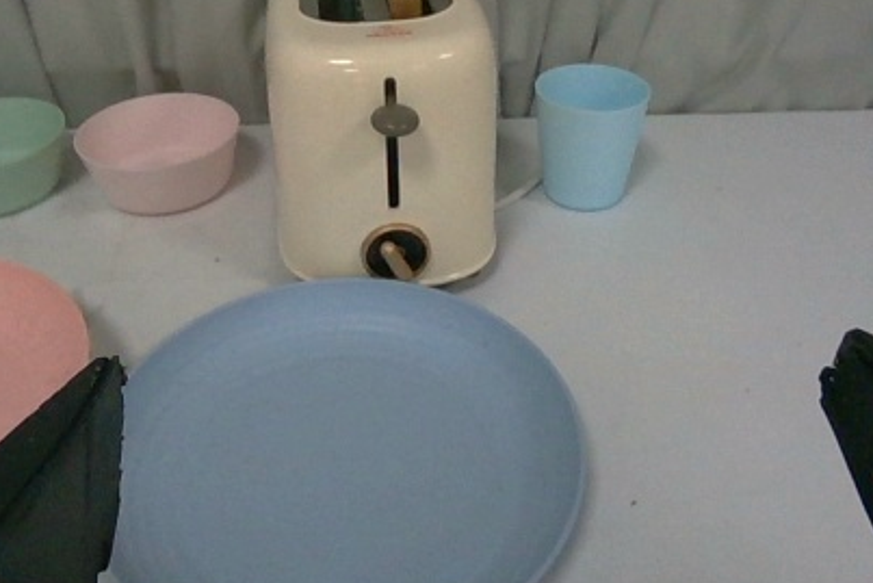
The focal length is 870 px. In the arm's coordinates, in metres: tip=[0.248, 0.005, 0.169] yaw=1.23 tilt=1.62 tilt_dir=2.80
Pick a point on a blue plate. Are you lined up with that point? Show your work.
Blue plate: at (354, 467)
Where the gripper would land, going straight down: below the image
Error right in the image ≈ -0.025 m
Error up in the image ≈ 0.218 m
Image right, in the arm's axes = (cos(yaw), sin(yaw)) = (cos(1.23), sin(1.23)) = (0.334, 0.942)
Image up, in the arm's axes = (-sin(yaw), cos(yaw)) = (-0.942, 0.334)
Move = error right × image right + error up × image up = -0.025 × (0.334, 0.942) + 0.218 × (-0.942, 0.334) = (-0.214, 0.049) m
New position = tip + move = (0.248, 0.005) + (-0.214, 0.049) = (0.034, 0.054) m
Distance to move = √((-0.214)² + 0.049²) = 0.220 m
Lined up (within 0.02 m)? 0.220 ≥ 0.02, so no
